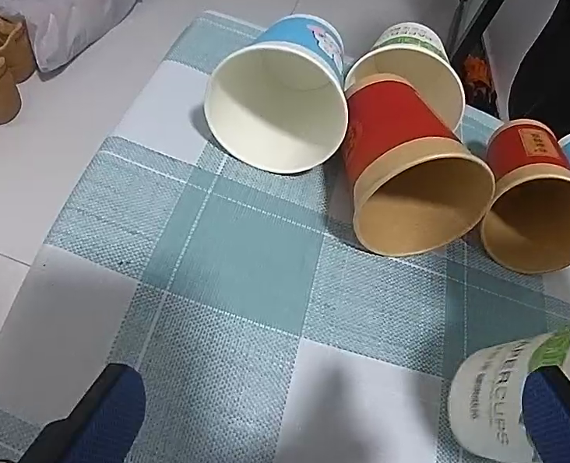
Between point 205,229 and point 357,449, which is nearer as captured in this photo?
point 357,449

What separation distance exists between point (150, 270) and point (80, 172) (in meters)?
0.606

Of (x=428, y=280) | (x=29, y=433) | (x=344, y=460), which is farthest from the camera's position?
(x=428, y=280)

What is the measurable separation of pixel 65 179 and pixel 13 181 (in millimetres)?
90

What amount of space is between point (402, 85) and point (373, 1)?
128.1 centimetres

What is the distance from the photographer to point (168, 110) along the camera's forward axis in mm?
258

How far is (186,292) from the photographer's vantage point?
201 mm

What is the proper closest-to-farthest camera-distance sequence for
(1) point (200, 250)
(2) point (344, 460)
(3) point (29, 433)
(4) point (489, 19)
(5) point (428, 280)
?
(3) point (29, 433), (2) point (344, 460), (1) point (200, 250), (5) point (428, 280), (4) point (489, 19)

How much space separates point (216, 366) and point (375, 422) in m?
0.071

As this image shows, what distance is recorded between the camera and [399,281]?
23.6 cm

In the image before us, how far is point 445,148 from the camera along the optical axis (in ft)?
0.647

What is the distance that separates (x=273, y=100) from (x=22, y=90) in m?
0.767

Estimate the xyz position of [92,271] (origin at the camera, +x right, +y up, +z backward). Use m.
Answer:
(-0.083, -0.017, -0.194)

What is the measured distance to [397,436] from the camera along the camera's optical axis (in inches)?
7.34

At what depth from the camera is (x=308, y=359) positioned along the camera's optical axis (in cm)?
19.9

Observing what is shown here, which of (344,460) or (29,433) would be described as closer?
(29,433)

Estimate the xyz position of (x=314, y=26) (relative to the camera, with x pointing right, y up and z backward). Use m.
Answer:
(0.015, 0.113, -0.248)

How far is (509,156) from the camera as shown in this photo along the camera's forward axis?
0.252m

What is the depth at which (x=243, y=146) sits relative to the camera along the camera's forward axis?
0.250m

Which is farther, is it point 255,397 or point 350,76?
point 350,76

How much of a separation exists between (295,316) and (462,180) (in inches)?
4.33

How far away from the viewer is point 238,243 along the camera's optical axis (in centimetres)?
22.2

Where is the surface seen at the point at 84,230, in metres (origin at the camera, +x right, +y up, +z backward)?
(-0.090, 0.001, -0.203)
